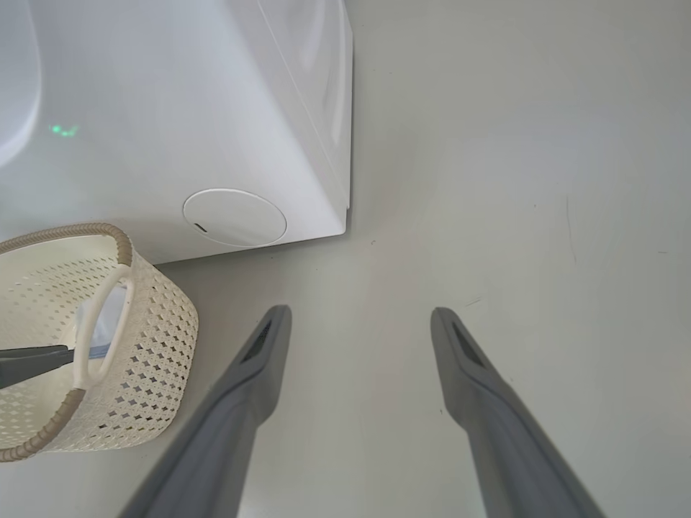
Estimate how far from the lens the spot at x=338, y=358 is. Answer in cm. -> 36.2 centimeters
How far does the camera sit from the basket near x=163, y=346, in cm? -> 35.5 centimeters
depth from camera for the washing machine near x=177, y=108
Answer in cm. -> 25.7 centimeters
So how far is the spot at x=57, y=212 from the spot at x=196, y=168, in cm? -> 18.9 centimeters
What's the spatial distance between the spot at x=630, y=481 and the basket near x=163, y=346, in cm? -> 41.8 centimeters
